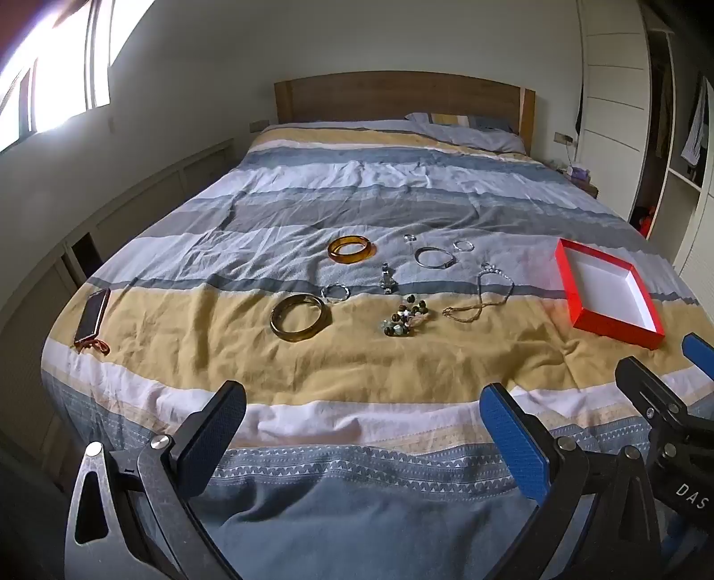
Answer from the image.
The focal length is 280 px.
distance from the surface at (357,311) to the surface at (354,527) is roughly 25.6 centimeters
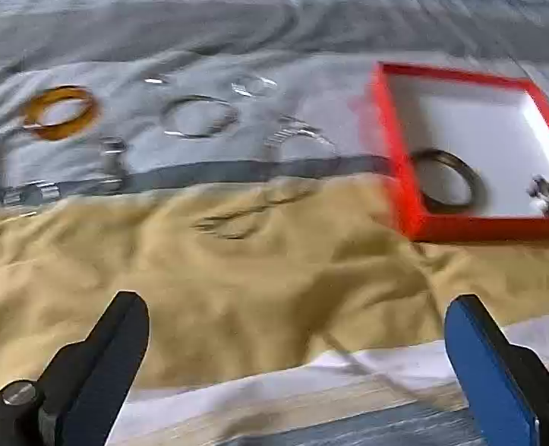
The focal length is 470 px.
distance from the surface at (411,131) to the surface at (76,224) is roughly 33.8 centimeters
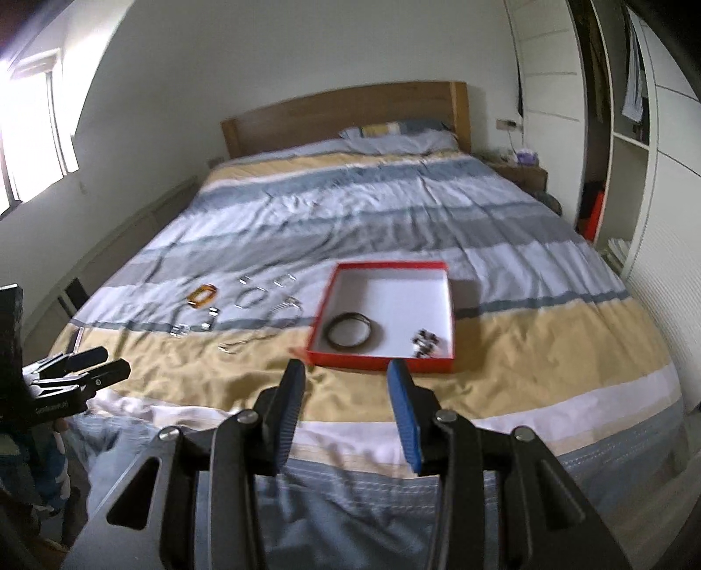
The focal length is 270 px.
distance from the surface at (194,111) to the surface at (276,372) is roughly 237.7 centimeters
